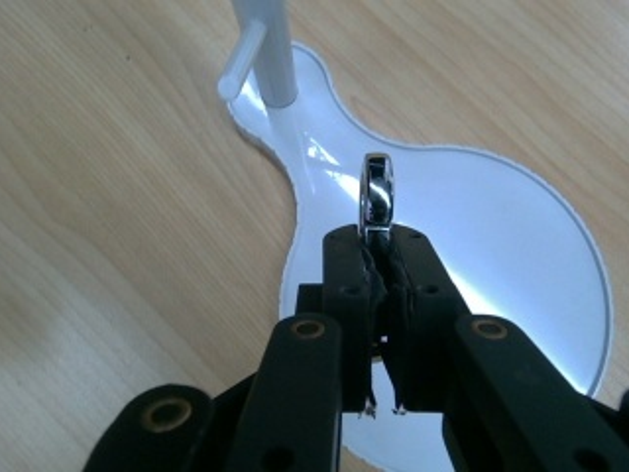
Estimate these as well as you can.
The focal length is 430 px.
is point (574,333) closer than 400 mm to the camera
Yes
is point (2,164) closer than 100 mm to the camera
No
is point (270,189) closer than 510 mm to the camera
Yes
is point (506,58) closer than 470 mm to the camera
Yes
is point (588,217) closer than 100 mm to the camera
No
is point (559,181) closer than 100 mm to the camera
No
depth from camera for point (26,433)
About 226 mm
